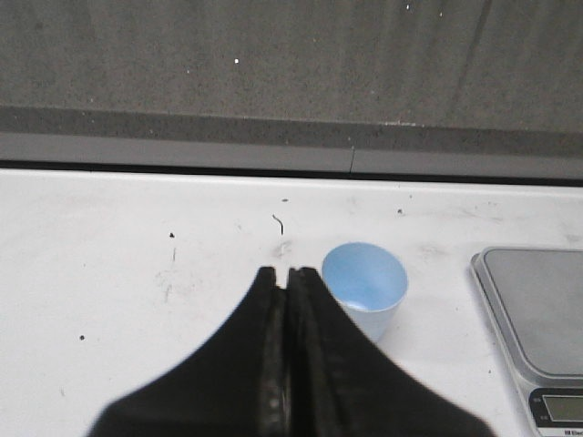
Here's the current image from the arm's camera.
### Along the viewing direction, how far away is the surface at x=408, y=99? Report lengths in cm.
About 59.5 centimeters.

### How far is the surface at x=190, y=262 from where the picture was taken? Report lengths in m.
About 0.488 meters.

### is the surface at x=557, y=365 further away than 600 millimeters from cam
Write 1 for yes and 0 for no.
0

